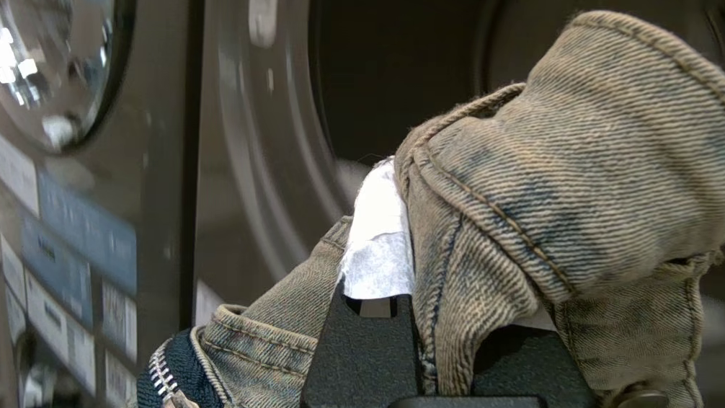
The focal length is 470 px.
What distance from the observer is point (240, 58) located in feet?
1.383

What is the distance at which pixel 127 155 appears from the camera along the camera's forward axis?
58.0cm

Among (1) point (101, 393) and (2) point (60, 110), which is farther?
(1) point (101, 393)

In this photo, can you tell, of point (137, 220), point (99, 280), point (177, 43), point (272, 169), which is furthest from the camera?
point (99, 280)

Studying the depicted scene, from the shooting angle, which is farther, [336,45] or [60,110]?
[60,110]

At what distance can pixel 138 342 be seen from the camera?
68.3cm

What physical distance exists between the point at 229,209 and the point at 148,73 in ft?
0.676

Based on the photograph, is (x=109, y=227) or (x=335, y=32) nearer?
(x=335, y=32)

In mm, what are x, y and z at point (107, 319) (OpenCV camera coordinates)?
(-389, 176, 727)

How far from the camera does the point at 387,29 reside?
351 millimetres

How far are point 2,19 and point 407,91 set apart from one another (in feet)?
2.511

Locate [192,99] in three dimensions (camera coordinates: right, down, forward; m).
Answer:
(-0.190, -0.118, 0.527)

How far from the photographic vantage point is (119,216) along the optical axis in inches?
24.48

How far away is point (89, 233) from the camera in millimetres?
686

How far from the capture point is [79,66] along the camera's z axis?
602mm

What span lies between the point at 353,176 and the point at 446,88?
102mm

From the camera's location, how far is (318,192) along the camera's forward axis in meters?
0.401

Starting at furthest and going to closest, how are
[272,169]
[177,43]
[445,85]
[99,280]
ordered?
1. [99,280]
2. [177,43]
3. [272,169]
4. [445,85]

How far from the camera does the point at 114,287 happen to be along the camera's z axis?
683 mm

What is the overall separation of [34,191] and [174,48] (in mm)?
463

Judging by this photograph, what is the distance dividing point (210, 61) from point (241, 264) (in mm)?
196

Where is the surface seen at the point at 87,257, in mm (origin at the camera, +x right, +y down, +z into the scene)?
(-410, 80, 710)

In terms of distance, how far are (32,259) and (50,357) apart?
0.211 m
